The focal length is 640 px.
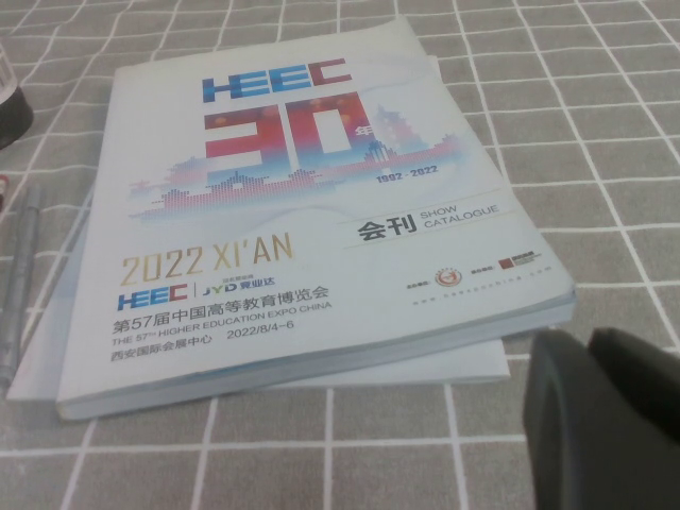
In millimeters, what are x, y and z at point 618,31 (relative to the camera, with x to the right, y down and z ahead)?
(210, -169, 474)

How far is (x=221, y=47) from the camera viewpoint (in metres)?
0.500

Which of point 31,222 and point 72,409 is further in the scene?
point 31,222

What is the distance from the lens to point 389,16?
0.517 metres

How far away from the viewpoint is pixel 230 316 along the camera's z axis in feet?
0.909

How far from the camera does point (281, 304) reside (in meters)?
0.279

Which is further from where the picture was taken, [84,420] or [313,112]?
[313,112]

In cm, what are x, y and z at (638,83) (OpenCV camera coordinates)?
(19.9, -11.6, 42.0)

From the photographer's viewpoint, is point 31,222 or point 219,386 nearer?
point 219,386

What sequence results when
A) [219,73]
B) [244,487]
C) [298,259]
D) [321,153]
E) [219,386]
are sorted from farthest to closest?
[219,73], [321,153], [298,259], [219,386], [244,487]

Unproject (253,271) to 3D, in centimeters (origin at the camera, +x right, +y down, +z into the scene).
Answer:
(-3.6, 0.4, 29.6)

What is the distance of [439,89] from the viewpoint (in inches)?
15.61

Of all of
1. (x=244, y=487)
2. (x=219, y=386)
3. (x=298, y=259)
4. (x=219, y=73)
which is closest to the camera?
(x=244, y=487)

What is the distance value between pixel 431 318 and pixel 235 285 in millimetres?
90

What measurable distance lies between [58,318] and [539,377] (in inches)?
9.97

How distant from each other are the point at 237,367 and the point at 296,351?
0.081 ft

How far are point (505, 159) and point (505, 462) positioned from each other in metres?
0.192

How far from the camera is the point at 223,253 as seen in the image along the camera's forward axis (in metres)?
0.307

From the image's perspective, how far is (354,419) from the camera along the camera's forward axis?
0.831ft

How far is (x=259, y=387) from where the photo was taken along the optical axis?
0.266 metres

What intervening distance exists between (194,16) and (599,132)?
1.131 ft

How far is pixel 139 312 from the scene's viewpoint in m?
0.283

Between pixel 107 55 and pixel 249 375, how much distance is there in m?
0.350
